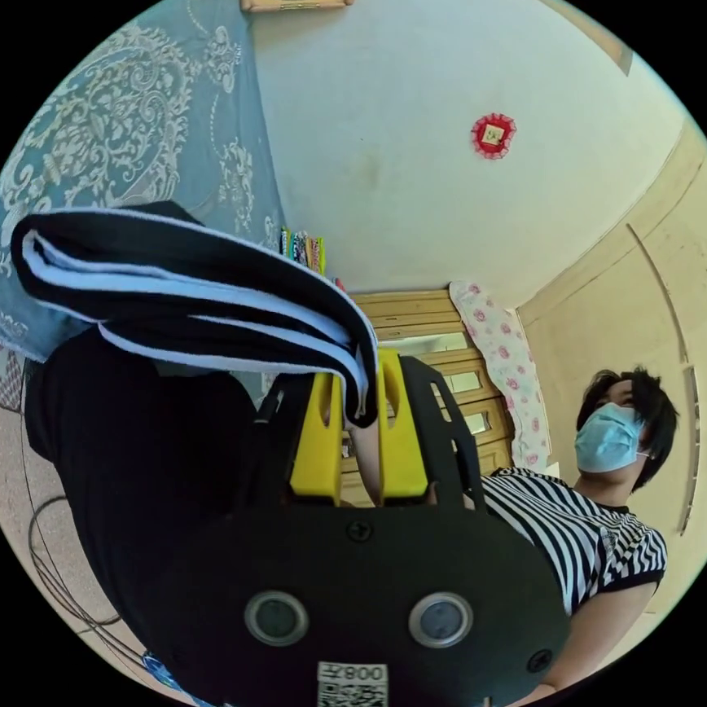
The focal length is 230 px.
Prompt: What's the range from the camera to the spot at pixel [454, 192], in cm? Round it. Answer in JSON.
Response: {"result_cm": 138}

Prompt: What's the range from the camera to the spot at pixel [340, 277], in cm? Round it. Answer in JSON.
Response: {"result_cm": 222}

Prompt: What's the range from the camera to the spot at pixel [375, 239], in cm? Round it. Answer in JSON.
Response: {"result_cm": 182}

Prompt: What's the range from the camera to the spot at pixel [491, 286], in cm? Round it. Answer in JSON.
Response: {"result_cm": 267}

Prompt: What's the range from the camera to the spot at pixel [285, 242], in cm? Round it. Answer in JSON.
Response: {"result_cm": 133}

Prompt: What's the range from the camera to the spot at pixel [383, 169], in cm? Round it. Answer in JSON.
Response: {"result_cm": 120}

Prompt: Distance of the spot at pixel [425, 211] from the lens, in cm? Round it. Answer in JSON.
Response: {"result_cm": 156}

